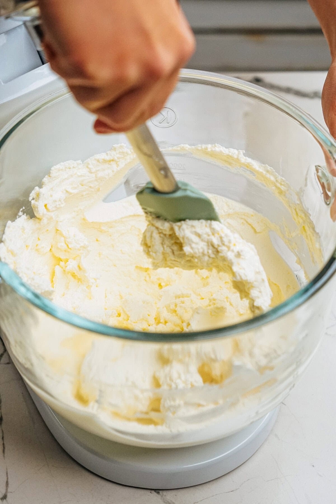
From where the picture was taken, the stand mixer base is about 19.4 in away.
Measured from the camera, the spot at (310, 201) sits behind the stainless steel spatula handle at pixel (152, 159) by 3.7 in.
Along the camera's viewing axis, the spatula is 19.2 in out.
